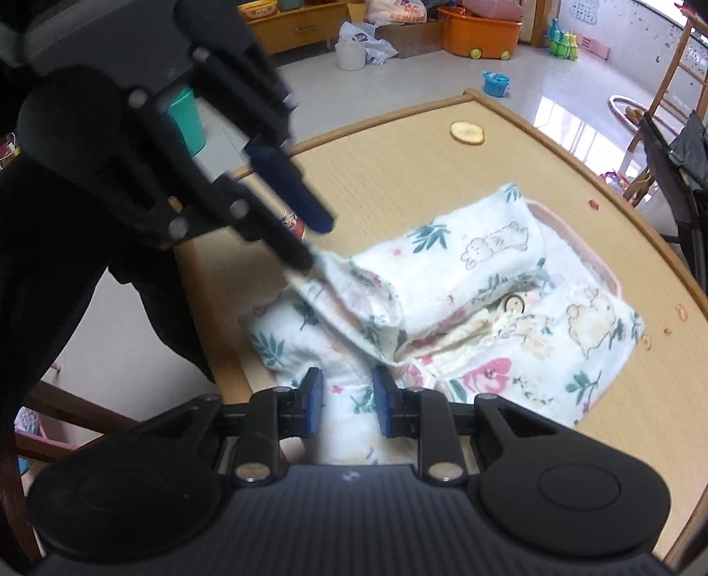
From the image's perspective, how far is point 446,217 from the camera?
230 mm

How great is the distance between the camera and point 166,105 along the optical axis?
111 millimetres

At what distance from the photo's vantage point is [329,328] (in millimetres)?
169

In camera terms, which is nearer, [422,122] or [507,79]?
[422,122]

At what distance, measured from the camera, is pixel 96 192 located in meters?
0.089

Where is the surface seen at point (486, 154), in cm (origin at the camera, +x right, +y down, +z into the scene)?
(14.5, -15.0, 30.0)

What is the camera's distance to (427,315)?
0.592ft

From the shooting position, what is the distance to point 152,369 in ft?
2.459

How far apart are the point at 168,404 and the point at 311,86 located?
57.28 inches

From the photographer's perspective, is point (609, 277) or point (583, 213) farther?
point (583, 213)

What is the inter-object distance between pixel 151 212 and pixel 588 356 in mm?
241

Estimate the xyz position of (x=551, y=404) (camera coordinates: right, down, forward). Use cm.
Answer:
(11.5, 6.0, 15.3)

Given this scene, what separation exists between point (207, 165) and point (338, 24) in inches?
47.49

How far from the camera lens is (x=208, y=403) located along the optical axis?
8.4 centimetres

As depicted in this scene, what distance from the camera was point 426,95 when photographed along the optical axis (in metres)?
1.244

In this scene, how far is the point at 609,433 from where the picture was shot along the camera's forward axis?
15.7 cm

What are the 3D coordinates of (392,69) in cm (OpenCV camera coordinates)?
(22.7, -117.9, 139.2)

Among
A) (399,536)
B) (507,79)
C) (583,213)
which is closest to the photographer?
(399,536)

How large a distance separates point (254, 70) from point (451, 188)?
200mm

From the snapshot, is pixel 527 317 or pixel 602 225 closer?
pixel 527 317

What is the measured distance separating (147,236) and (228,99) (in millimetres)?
78

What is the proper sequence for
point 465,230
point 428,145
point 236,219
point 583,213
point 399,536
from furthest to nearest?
point 428,145
point 583,213
point 465,230
point 236,219
point 399,536

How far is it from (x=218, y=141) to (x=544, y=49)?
2.639 m
